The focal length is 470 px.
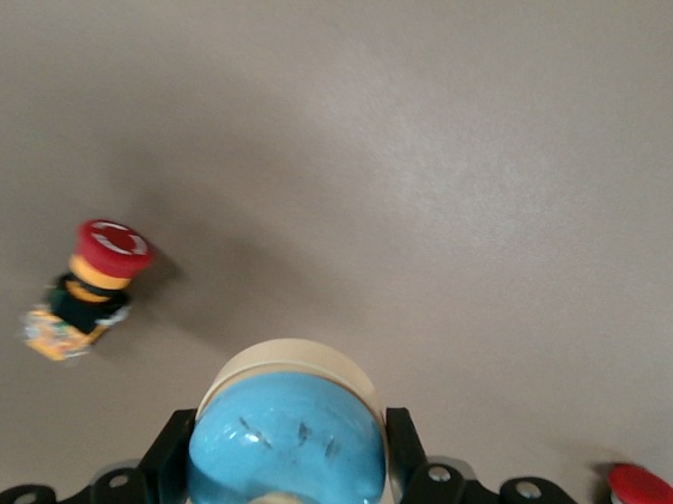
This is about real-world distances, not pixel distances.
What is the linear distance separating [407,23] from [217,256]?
0.530ft

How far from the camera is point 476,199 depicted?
261 mm

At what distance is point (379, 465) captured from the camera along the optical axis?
0.13 metres

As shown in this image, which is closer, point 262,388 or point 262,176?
point 262,388

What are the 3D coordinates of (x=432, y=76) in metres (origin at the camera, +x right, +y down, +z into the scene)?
(0.050, -0.092, 0.246)

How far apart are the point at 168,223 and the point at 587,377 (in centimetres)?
26.8

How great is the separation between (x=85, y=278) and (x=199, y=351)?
79 millimetres

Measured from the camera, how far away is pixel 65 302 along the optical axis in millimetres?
240

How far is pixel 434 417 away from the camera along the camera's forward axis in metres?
0.29

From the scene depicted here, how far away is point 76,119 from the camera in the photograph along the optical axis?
0.803ft

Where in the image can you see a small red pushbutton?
(641, 495)

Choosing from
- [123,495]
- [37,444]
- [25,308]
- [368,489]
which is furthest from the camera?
[37,444]

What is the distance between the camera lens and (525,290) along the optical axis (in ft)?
0.90

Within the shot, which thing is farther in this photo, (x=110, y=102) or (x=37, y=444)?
(x=37, y=444)

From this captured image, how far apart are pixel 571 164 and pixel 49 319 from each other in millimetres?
296

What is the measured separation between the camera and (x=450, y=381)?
11.25 inches

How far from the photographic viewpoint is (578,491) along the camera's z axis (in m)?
0.31

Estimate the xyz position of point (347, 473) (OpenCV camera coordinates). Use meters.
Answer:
(0.003, 0.059, 0.122)
